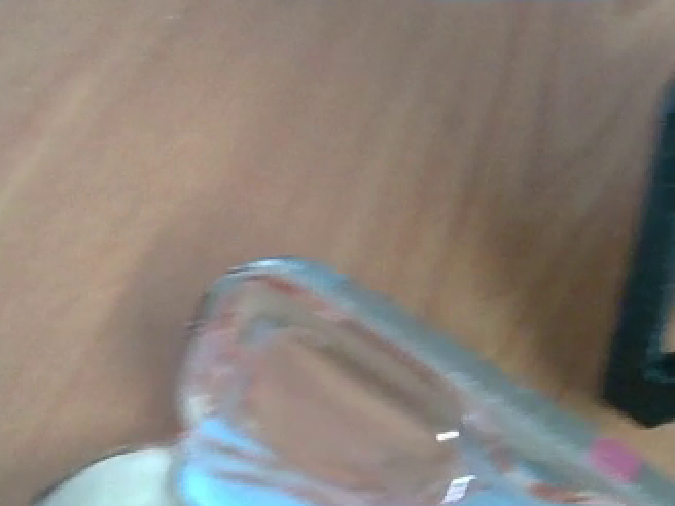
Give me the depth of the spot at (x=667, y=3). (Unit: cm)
26.6 cm
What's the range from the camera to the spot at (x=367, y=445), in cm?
17.5 cm
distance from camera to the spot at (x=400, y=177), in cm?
24.1 cm
